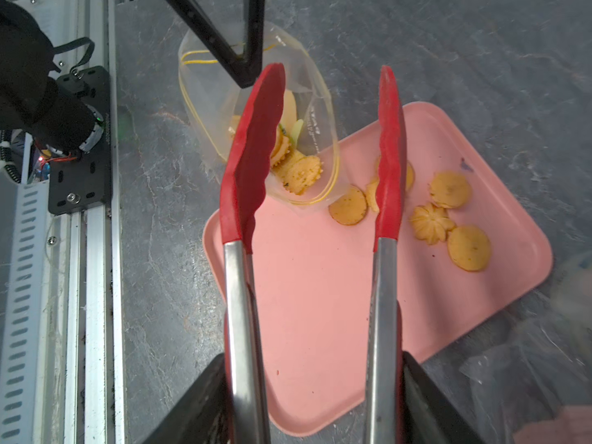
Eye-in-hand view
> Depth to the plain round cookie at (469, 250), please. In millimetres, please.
276 millimeters
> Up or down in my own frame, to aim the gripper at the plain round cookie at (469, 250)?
down
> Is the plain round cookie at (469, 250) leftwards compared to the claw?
no
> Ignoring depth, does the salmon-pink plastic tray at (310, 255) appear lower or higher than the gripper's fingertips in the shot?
higher
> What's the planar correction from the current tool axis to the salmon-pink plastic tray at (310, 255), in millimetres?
6 millimeters to the left, 74 millimeters down
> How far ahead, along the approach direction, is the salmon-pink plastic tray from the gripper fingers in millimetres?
181 millimeters
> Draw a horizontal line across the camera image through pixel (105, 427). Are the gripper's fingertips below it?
no
